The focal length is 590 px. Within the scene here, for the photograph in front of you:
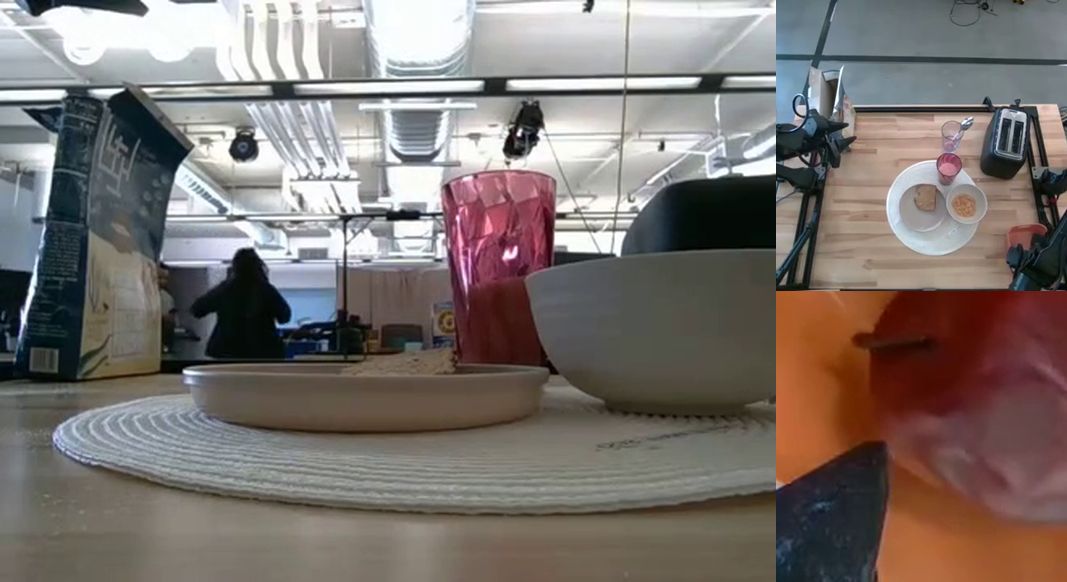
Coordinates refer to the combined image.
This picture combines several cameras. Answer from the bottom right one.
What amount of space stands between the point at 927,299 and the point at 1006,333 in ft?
0.080

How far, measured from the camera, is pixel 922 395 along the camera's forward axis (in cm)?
12.6

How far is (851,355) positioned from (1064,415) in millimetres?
63

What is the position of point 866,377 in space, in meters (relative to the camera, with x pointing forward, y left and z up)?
(0.161, 0.014, 0.016)

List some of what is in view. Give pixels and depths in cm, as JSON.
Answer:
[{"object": "dark red fruit", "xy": [1022, 373], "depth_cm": 11.7}]

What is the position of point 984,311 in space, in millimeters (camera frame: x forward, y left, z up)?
(120, -13, 26)

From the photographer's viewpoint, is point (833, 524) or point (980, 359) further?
point (980, 359)

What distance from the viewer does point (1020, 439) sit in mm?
123

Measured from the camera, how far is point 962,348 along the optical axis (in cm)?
12.2

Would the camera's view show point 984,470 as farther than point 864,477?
Yes

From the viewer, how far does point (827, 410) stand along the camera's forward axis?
0.154 metres

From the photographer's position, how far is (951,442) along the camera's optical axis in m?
0.125

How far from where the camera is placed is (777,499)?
0.281 feet

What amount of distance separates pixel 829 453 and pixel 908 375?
3.3 cm

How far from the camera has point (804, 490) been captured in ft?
0.288

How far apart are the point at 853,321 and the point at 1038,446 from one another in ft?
0.206

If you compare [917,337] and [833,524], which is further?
[917,337]

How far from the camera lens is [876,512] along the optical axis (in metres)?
0.102
